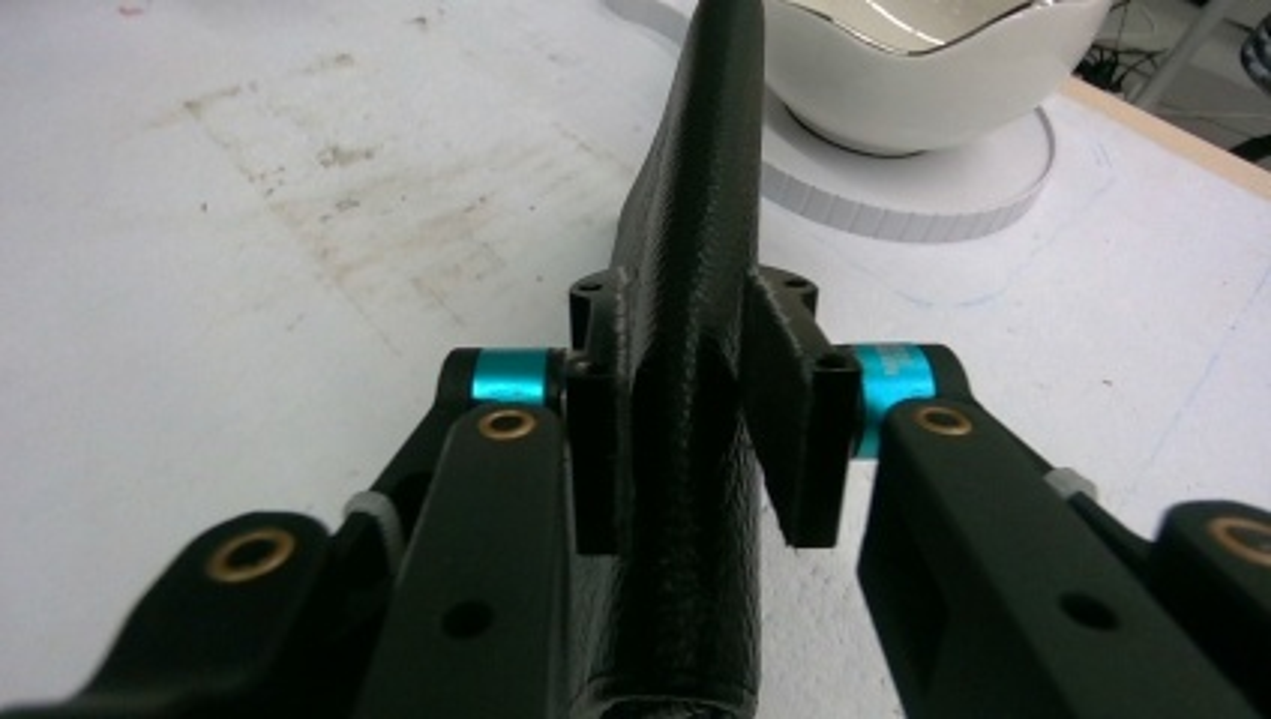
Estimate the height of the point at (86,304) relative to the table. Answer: 0 mm
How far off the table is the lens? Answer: 173 mm
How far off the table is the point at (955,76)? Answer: 65 mm
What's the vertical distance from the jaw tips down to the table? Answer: 80 mm
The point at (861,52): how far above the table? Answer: 66 mm
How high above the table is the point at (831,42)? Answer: 66 mm
